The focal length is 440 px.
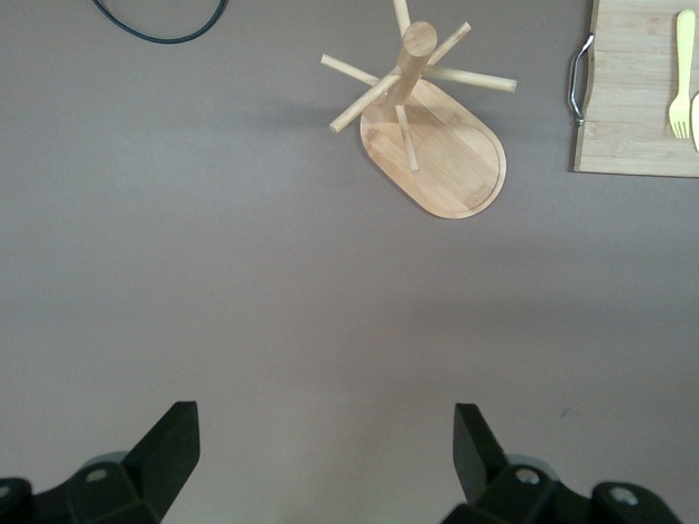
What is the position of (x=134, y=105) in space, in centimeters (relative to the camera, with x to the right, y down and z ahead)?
(-29.7, -21.7, 60.1)

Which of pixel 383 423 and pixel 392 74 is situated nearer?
pixel 392 74

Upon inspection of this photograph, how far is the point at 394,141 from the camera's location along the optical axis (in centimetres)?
59.4

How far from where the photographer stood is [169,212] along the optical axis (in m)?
0.62

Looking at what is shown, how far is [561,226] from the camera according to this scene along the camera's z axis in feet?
2.02

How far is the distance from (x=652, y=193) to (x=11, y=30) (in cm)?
91.1

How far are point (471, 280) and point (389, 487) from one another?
0.35 metres

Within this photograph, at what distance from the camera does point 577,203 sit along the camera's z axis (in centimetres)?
61.1

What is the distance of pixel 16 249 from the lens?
632mm

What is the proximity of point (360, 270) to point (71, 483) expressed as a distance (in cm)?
53.4

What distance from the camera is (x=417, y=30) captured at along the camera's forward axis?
299 mm

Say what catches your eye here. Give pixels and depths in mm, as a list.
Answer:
- cutting board (641,92): 572 mm

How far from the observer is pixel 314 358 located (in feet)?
2.13

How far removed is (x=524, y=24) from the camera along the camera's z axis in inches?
22.77

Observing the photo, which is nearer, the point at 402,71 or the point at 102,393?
the point at 402,71

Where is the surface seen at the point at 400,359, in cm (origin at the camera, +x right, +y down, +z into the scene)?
(7.6, 14.7, 64.8)

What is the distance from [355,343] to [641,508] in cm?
56.2
